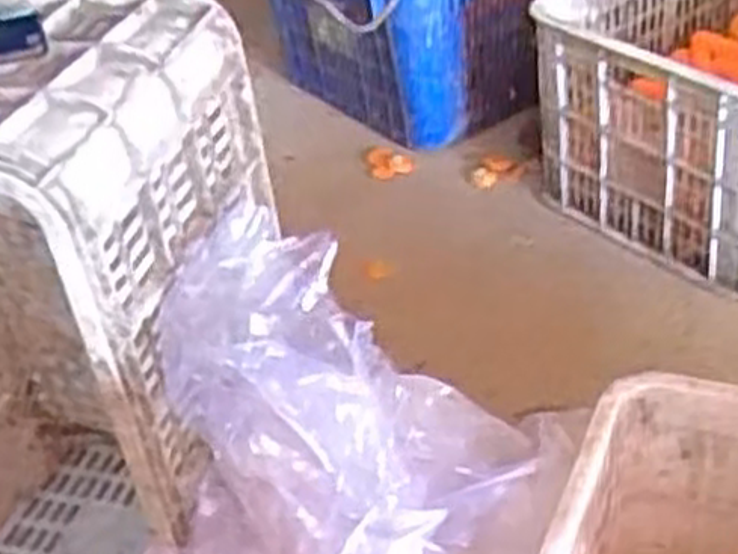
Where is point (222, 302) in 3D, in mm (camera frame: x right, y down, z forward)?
(-109, 19, 869)

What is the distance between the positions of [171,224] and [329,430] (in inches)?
7.37

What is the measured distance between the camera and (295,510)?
797mm

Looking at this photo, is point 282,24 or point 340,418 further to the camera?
point 282,24

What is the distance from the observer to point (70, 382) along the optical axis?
3.908 ft

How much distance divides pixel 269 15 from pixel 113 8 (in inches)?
31.66

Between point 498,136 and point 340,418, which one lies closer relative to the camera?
point 340,418

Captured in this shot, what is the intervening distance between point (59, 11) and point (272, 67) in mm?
890

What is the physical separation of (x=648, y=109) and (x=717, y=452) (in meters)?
0.56

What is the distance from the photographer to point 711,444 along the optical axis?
0.81m

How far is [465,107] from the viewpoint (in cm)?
157.2

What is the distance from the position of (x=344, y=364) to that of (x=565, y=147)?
0.72 meters

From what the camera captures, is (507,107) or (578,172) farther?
(507,107)

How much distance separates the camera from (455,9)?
147.7 centimetres

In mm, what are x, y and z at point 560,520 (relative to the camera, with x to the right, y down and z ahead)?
(120, 152, 712)

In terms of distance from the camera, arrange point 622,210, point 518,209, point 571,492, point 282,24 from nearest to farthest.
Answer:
1. point 571,492
2. point 622,210
3. point 518,209
4. point 282,24

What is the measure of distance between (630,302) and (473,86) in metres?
0.42

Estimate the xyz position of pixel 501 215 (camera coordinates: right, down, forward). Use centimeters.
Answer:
(17.8, -8.3, 153.5)

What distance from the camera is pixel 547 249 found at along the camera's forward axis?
1483 millimetres

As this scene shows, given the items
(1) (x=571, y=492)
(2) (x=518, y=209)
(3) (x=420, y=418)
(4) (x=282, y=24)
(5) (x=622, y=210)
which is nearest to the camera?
(1) (x=571, y=492)

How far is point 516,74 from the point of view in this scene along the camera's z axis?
152.0cm

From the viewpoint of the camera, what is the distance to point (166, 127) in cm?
81.3

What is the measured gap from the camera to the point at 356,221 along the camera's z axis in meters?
1.61
